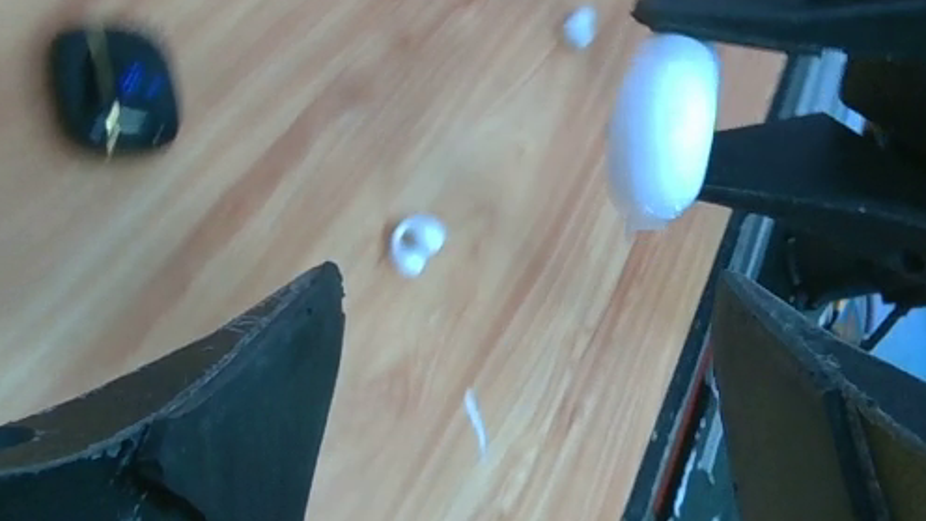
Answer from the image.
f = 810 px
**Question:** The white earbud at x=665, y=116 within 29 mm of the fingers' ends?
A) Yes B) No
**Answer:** B) No

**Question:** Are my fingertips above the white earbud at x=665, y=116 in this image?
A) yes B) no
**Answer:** B) no

